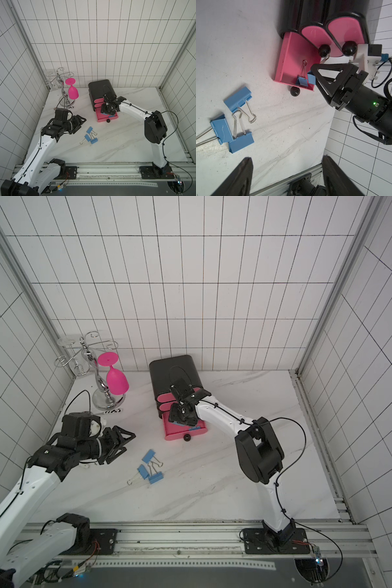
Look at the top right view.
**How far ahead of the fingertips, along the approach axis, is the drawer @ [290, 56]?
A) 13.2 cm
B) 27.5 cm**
B) 27.5 cm

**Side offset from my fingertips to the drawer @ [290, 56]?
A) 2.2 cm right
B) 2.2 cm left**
A) 2.2 cm right

